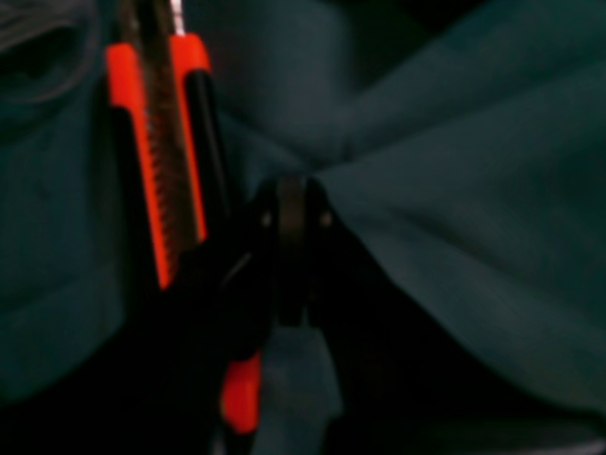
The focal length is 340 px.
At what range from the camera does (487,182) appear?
11.2cm

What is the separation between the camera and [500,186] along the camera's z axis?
113 millimetres

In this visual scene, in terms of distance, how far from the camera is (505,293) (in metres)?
0.117

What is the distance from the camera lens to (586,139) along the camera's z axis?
0.110 metres

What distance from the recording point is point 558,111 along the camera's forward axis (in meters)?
0.110

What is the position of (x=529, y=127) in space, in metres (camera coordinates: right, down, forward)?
(0.071, -0.031, 0.110)

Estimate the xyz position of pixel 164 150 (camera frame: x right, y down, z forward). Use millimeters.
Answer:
(-42, -23, 102)

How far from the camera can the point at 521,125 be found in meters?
0.110

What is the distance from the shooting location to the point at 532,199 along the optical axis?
11.3cm

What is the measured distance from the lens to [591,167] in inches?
4.38

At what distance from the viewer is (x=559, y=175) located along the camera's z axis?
0.112m
